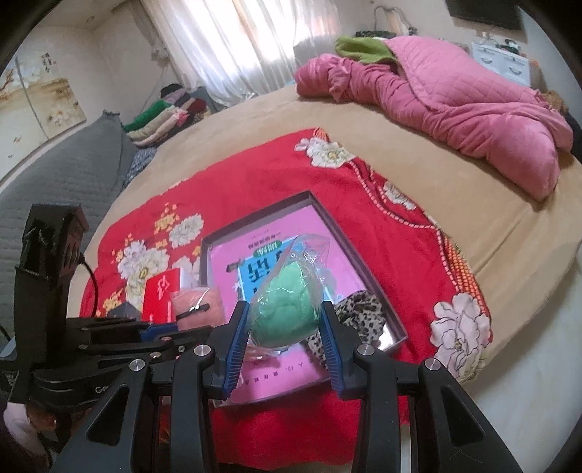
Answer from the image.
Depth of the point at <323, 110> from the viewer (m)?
Roughly 0.803 meters
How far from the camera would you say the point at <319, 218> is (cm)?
Roughly 38.4 centimeters
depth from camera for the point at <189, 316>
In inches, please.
Roughly 6.6 inches
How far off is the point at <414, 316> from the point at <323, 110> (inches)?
Roughly 34.6 inches
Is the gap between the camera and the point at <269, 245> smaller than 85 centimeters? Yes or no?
Yes
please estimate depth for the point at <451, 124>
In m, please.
Roughly 0.361 meters
